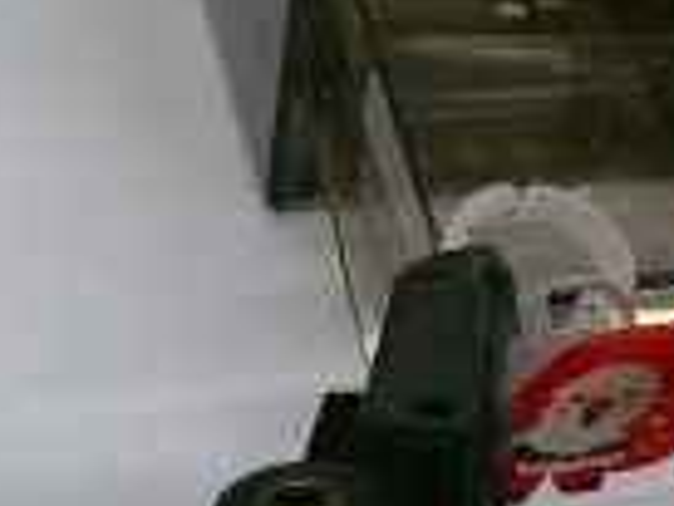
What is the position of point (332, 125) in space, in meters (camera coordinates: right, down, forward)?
(0.000, -0.023, 0.204)

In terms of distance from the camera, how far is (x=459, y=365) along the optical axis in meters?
0.09

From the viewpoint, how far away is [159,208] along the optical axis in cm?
23.9

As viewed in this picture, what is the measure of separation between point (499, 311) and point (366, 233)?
0.291ft

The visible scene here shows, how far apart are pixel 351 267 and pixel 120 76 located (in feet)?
0.33

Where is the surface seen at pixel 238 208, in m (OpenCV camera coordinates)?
(-0.020, -0.009, 0.242)

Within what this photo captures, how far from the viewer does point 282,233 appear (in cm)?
23.9

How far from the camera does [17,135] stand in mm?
248

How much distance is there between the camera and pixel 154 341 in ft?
0.71

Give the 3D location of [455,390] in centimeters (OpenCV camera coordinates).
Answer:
(0.9, 1.1, 8.2)

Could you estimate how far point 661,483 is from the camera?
0.680ft

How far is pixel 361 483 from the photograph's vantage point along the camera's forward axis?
7.5 cm

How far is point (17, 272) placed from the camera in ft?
0.73

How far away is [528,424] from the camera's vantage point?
9.5 centimetres

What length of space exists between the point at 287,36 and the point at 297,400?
69 millimetres
